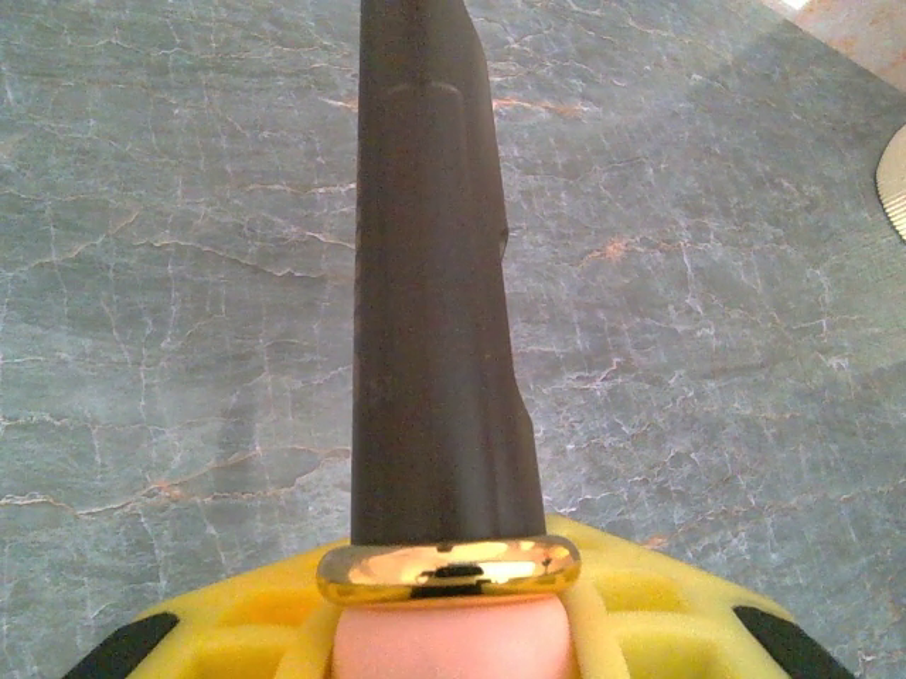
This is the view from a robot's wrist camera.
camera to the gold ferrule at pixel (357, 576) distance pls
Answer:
It's 5.7 cm away.
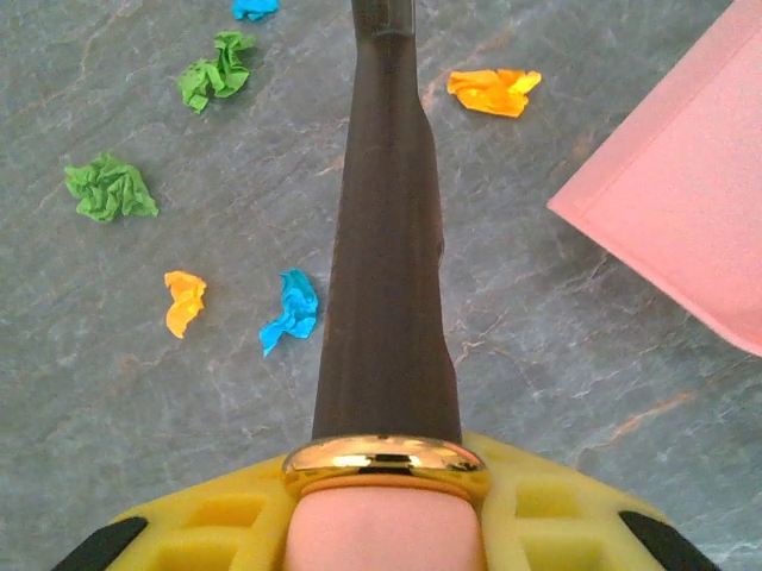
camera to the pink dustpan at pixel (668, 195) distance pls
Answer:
It's 21.2 cm away.
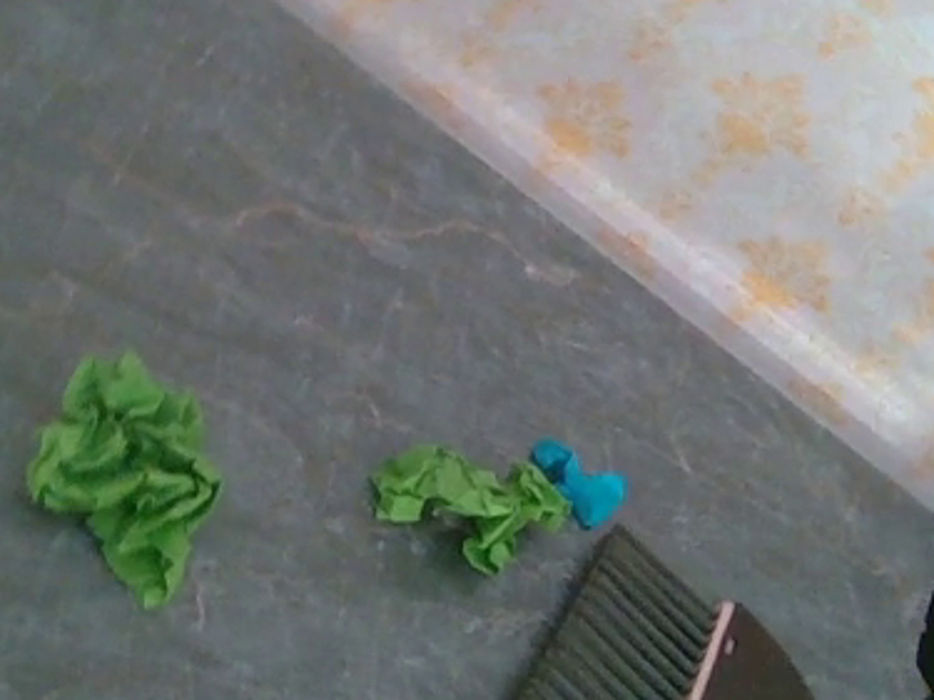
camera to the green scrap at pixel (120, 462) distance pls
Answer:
It's 29.6 cm away.
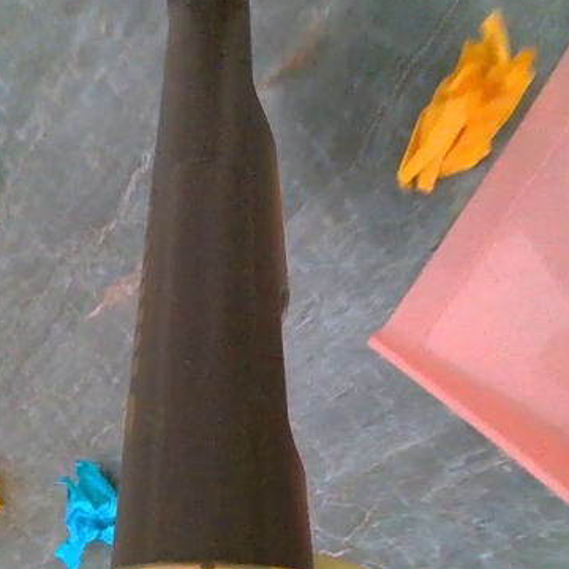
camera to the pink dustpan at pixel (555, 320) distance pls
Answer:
It's 22.0 cm away.
